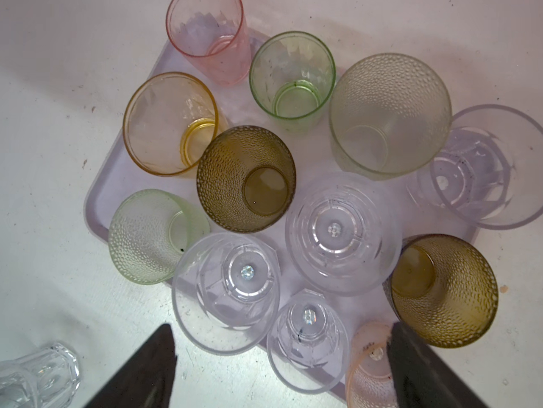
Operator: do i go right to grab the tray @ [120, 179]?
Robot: no
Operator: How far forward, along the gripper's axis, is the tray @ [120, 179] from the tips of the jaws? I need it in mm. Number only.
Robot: 236
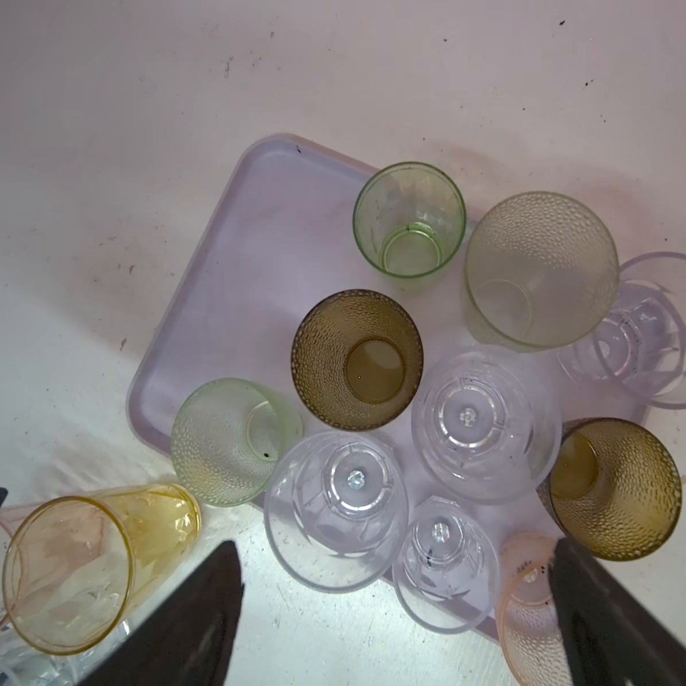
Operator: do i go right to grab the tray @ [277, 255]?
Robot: no
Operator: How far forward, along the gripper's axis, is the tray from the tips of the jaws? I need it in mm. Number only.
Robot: 270
